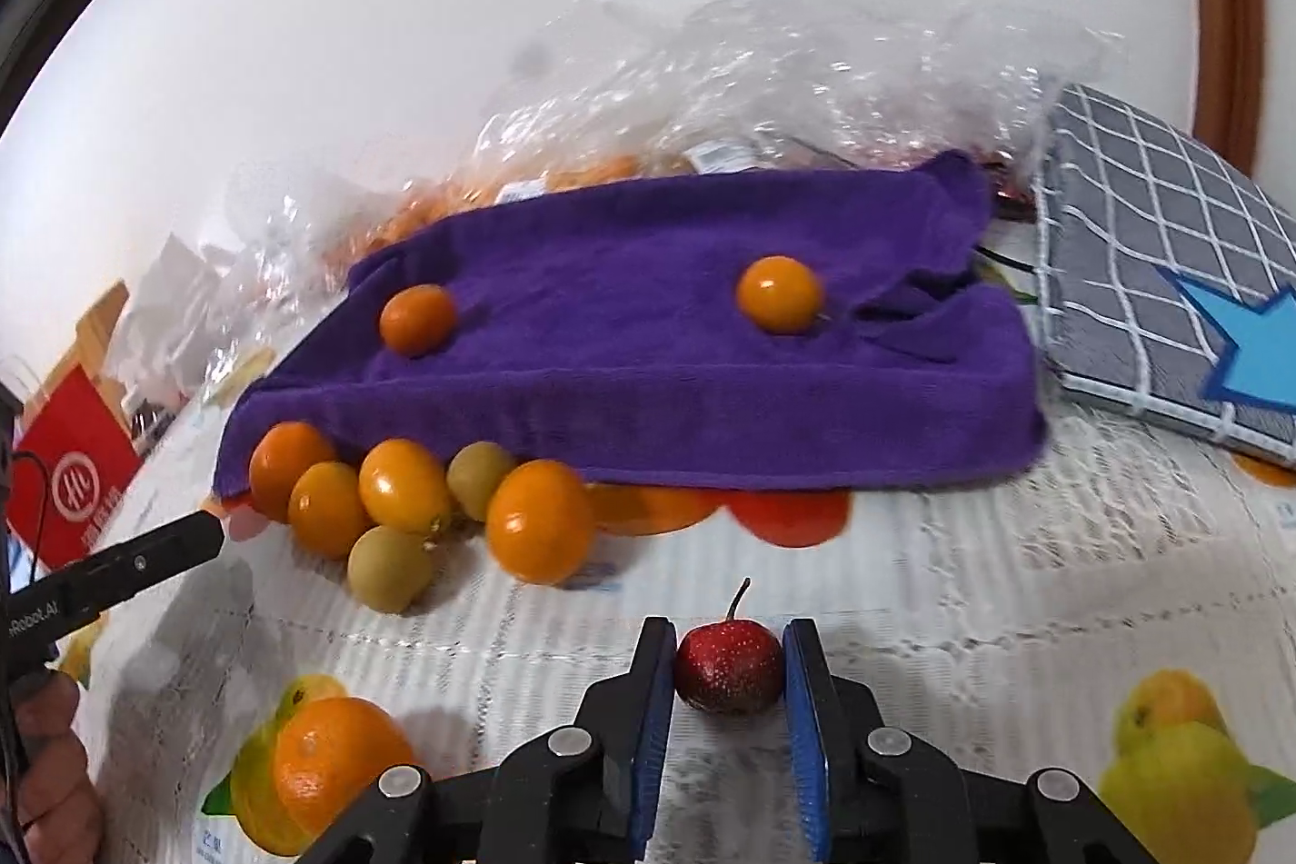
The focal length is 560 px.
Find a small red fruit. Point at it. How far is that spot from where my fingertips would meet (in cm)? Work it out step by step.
Where the fingertips would meet: at (733, 646), depth: about 12.9 cm
Small red fruit: at (730, 663), depth: about 10.7 cm
Forward = object depth - fingertip depth = 10.7 - 12.9 = -2.2 cm
Right of the fingertips: about -0.1 cm
Down from the fingertips: about -0.3 cm
Distance = sqrt(forward^2 + right^2 + down^2) = sqrt((-2.2)^2 + (-0.1)^2 + (-0.3)^2) = 2.2 cm
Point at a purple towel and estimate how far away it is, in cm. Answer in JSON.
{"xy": [604, 348], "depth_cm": 23.2}
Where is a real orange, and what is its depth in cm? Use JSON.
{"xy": [336, 746], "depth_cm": 9.6}
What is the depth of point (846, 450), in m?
0.156
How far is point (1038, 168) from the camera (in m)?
0.255
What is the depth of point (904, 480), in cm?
15.7
